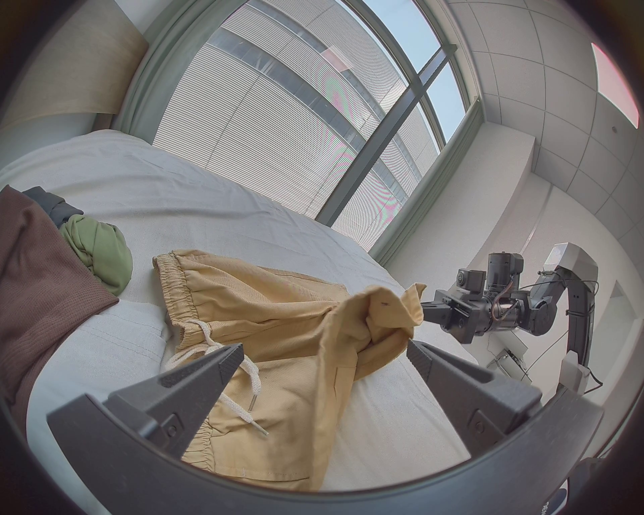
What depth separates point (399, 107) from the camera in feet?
3.650

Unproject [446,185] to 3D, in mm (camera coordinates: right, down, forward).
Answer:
(1530, -878, 1740)

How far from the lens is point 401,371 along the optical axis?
1.085ft

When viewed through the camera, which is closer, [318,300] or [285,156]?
[318,300]

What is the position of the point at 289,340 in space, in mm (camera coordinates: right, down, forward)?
(-42, 111, 217)

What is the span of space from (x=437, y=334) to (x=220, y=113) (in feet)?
5.274

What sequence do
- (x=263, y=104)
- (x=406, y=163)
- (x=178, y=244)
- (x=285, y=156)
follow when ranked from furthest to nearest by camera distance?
1. (x=406, y=163)
2. (x=285, y=156)
3. (x=263, y=104)
4. (x=178, y=244)

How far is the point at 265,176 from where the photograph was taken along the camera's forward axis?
3.475 feet

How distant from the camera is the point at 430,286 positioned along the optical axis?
5.719 feet

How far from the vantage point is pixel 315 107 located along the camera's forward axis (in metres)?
0.929

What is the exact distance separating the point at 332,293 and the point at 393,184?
1552 millimetres

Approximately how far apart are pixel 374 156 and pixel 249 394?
1.533 meters

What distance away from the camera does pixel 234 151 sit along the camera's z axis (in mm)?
870

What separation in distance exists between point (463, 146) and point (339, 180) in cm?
174.3

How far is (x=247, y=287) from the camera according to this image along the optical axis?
0.232m

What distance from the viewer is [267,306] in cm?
20.0

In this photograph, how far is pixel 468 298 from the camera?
0.204m

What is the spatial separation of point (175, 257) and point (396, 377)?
454 millimetres

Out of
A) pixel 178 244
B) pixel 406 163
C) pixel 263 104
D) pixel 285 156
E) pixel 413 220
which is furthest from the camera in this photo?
pixel 413 220

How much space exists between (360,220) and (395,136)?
2.799 feet

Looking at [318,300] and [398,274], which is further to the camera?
[398,274]

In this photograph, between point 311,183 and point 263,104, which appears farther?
point 311,183

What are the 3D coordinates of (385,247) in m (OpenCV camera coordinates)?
(0.733, -0.121, 1.904)
